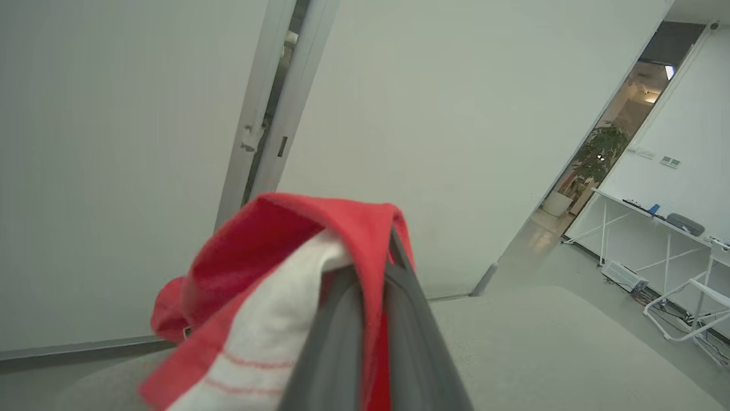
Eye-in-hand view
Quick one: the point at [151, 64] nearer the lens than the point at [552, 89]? Yep.
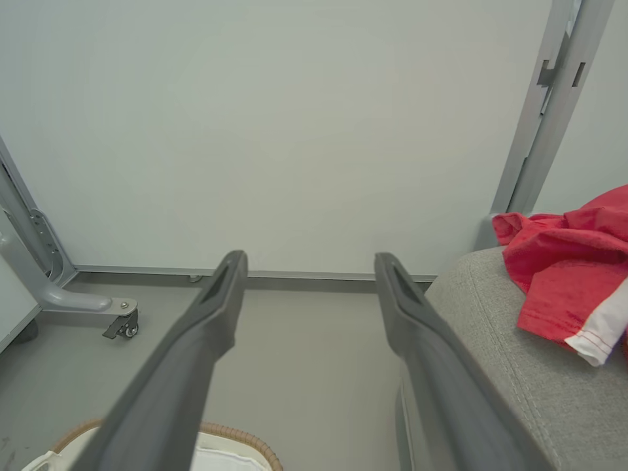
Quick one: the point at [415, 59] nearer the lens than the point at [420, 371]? Nope.
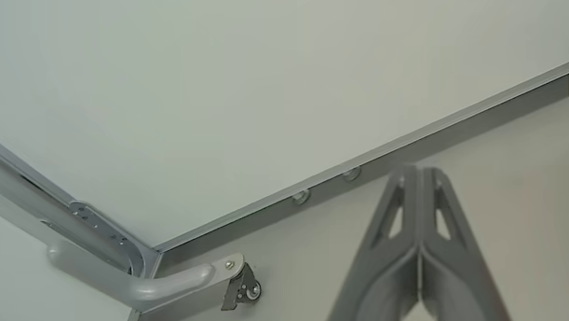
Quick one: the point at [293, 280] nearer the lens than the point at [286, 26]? Nope.
